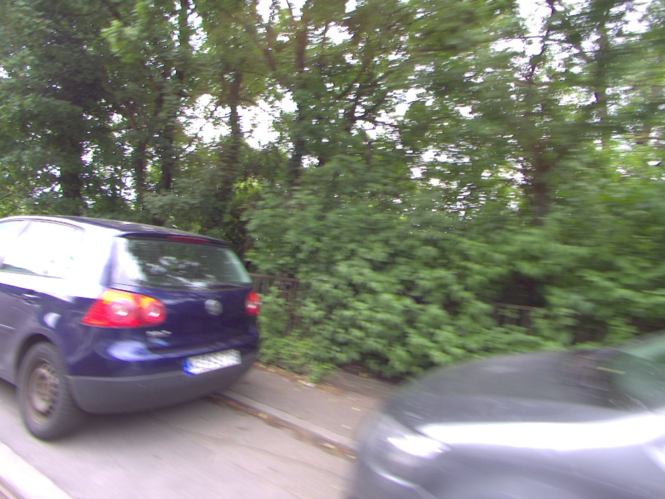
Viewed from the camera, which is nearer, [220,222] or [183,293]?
[183,293]

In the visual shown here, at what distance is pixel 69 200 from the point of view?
24.8ft

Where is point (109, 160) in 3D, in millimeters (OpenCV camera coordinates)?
(-3917, -1487, 7234)

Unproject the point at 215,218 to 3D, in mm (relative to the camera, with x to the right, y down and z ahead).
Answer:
(-1972, -487, 6867)

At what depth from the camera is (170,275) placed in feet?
11.4

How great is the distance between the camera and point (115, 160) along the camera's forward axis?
720 centimetres

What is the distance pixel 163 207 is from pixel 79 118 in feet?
10.7

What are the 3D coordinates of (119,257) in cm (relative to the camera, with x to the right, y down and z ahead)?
(-146, 5, 280)

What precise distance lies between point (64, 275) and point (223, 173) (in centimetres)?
434

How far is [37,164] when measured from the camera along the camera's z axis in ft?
22.8

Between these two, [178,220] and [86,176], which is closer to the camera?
[178,220]

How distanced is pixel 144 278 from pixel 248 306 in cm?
85

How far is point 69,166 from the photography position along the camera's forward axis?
698 centimetres

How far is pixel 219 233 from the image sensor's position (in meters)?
6.76

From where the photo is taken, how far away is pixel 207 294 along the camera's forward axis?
310 cm

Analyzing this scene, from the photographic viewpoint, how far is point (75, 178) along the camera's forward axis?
8.00 metres

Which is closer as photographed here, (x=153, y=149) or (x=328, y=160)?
(x=328, y=160)

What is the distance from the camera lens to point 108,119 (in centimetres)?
855

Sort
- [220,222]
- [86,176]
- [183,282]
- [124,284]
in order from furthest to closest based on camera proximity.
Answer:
[86,176] > [220,222] > [183,282] > [124,284]

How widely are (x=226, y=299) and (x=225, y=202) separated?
3989 mm

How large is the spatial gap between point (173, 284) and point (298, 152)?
2.97 m

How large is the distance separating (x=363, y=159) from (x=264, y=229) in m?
1.59

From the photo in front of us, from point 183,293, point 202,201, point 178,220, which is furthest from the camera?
point 178,220
